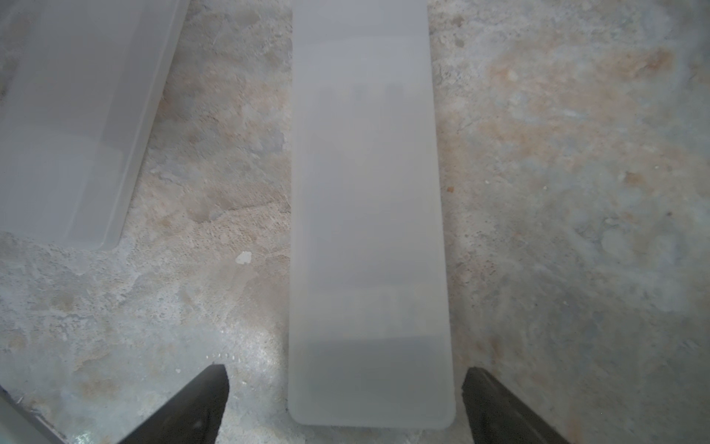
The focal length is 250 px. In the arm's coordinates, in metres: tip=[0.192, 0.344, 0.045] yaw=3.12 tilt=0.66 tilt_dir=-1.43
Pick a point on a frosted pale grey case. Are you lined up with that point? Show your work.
Frosted pale grey case: pixel (363, 60)
Going straight down, the gripper lands at: (352, 357)
Gap right in the image ~ 0.005 m
Gap up in the image ~ 0.147 m
Image right, in the arm's axes = (cos(yaw), sin(yaw)) = (cos(3.12), sin(3.12)) = (-1.000, 0.022)
Image up, in the arm's axes = (-sin(yaw), cos(yaw)) = (-0.022, -1.000)
Move = gap right * image right + gap up * image up = 0.005 * (-1.000, 0.022) + 0.147 * (-0.022, -1.000) = (-0.008, -0.147) m
Goal = tip + move = (0.192, 0.344) + (-0.008, -0.147) = (0.184, 0.197) m
Distance to move = sqrt((-0.008)**2 + (-0.147)**2) = 0.147 m
Lined up (within 0.02 m)? 0.147 >= 0.02, so no
